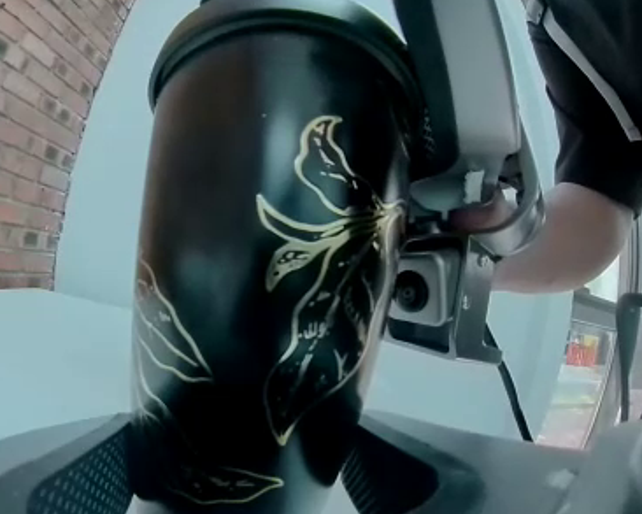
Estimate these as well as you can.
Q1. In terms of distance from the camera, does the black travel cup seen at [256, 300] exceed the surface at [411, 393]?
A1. No.

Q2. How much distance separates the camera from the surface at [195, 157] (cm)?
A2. Looks like 6.4 cm.

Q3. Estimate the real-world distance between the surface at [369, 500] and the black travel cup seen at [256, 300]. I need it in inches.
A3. I get 3.7 in.

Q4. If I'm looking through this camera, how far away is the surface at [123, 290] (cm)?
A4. The surface at [123, 290] sits about 51.6 cm away.

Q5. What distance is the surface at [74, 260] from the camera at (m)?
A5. The surface at [74, 260] sits about 0.505 m away.

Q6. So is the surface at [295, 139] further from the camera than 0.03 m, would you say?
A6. Yes.

